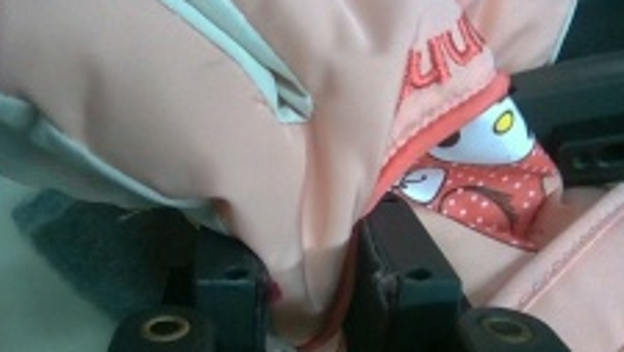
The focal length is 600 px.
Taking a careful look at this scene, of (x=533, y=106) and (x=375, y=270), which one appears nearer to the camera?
(x=375, y=270)

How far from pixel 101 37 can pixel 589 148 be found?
8.0cm

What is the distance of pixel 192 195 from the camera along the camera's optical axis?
0.077 m

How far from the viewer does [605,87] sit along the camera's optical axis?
109 mm

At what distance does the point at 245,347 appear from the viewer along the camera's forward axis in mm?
77

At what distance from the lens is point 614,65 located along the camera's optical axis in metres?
0.113

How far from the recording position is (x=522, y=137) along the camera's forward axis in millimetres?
102

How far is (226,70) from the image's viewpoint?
0.247 ft

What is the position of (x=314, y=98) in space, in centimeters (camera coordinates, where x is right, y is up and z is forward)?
(0.0, 1.0, 8.1)

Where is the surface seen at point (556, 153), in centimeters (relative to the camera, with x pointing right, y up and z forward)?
(4.0, 0.3, 10.5)

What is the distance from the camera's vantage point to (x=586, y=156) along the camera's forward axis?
0.354 feet

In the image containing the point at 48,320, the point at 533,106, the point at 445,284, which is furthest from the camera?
the point at 48,320

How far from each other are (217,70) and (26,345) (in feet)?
0.386

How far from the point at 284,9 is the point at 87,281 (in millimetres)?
112

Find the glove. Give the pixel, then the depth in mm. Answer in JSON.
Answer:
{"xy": [212, 51], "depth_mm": 75}

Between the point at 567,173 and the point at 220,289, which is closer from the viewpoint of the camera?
the point at 220,289

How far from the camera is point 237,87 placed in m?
0.076

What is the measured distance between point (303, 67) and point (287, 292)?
0.102 ft
